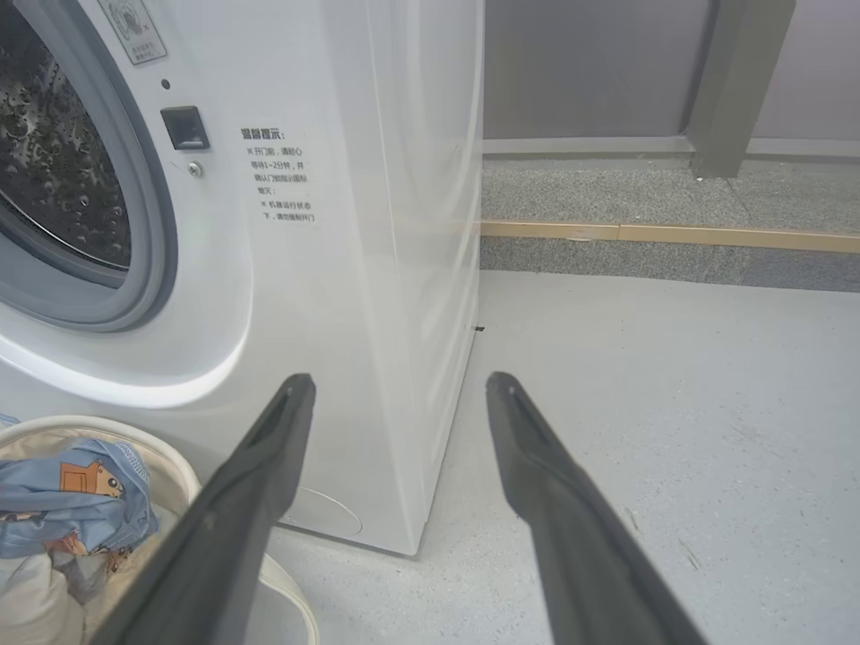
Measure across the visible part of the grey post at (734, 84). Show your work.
Actual size ≈ 13.2 cm
Edges: (702, 76), (765, 93)
Apparent size = √((765 - 702)² + (93 - 76)²) = 65 px
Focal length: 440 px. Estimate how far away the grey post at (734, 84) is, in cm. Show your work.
Depth = focal length × actual size / apparent size = 440 × 13.2 / 65 = 89.4 cm
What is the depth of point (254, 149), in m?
0.213
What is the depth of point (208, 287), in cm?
31.4
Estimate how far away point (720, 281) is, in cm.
83.2
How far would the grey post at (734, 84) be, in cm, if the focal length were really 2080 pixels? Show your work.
Depth = focal length × actual size / apparent size = 2080 × 13.2 / 65 = 422.4 cm
